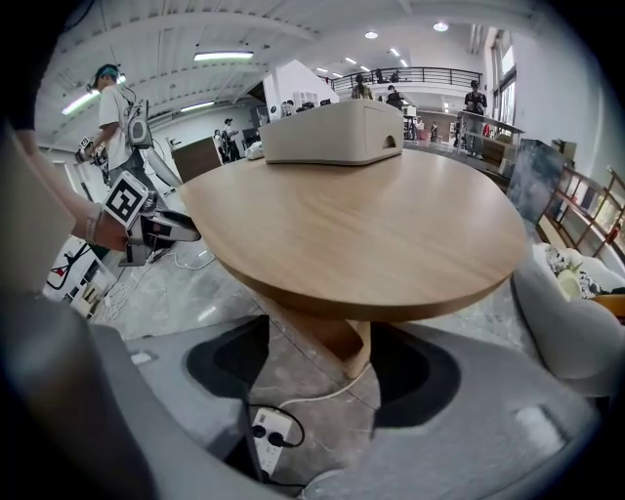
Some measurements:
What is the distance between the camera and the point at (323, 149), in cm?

It's about 19.8 cm away.

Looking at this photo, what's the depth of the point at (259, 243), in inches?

Roughly 3.1 in.

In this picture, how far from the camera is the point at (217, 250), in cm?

Approximately 7.8 cm.

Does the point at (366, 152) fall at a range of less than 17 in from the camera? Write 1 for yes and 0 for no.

1

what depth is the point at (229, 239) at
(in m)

The depth is 0.086 m.

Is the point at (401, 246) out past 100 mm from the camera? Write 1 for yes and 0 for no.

0

